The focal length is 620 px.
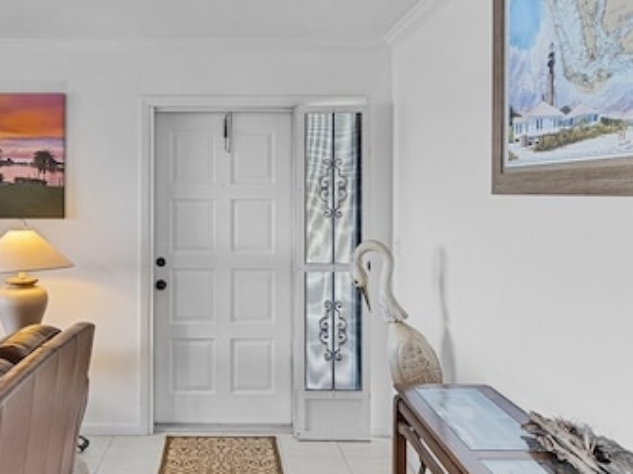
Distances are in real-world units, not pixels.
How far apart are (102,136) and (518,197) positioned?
2450 millimetres

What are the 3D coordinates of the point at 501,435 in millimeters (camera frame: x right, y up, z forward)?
(540, -588, 2010)

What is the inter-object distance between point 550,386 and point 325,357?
1944 millimetres

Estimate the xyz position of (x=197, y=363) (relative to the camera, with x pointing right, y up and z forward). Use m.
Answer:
(-0.78, -0.81, 4.00)

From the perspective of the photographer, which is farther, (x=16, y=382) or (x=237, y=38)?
(x=237, y=38)

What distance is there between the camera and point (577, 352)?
1.92 meters

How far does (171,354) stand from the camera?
3969mm

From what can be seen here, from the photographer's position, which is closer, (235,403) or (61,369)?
(61,369)

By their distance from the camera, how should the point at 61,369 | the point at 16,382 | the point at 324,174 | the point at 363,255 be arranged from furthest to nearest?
the point at 324,174 → the point at 363,255 → the point at 61,369 → the point at 16,382

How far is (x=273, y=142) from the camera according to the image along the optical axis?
3933mm

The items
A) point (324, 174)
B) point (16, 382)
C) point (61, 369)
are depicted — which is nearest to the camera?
point (16, 382)

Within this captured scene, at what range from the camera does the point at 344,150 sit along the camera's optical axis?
379 centimetres

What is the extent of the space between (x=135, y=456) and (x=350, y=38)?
8.96 ft

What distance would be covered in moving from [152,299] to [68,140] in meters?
1.10

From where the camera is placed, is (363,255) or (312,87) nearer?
(363,255)

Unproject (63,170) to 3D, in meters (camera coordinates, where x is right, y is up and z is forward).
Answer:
(-1.53, 0.40, 3.58)

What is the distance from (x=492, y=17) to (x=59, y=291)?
9.17 ft

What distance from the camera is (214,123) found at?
152 inches

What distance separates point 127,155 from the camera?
3.65 metres

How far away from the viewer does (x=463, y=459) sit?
6.01 ft

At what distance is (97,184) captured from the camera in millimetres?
3640

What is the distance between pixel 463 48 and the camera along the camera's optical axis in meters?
2.72

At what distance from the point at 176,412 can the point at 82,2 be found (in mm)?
2556
